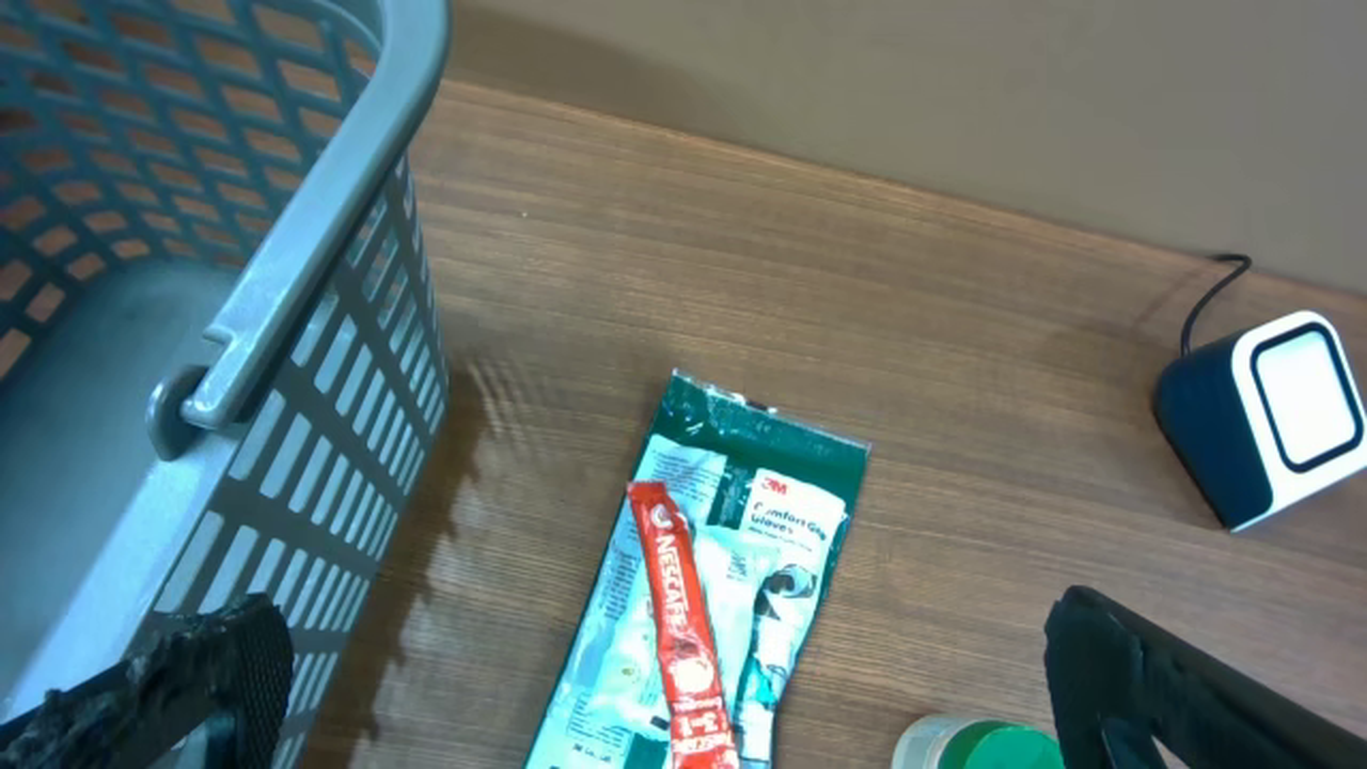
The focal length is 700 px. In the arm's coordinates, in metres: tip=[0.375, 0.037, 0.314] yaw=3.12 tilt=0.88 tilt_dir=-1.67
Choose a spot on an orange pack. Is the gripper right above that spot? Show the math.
Orange pack: pixel (699, 725)
Spot straight below the gripper: (627, 676)
Error right in the image ≈ 0.037 m
Error up in the image ≈ -0.022 m
Image right, in the arm's axes = (cos(yaw), sin(yaw)) = (cos(3.12), sin(3.12)) = (-1.000, 0.022)
Image up, in the arm's axes = (-sin(yaw), cos(yaw)) = (-0.022, -1.000)
Move = error right × image right + error up × image up = 0.037 × (-1.000, 0.022) + (-0.022) × (-0.022, -1.000) = (-0.037, 0.023) m
Target = tip + move = (0.375, 0.037) + (-0.037, 0.023) = (0.338, 0.060) m
Length of the move = √((-0.037)² + 0.023²) = 0.044 m
Lined up (within 0.02 m)? 0.044 ≥ 0.02, so no
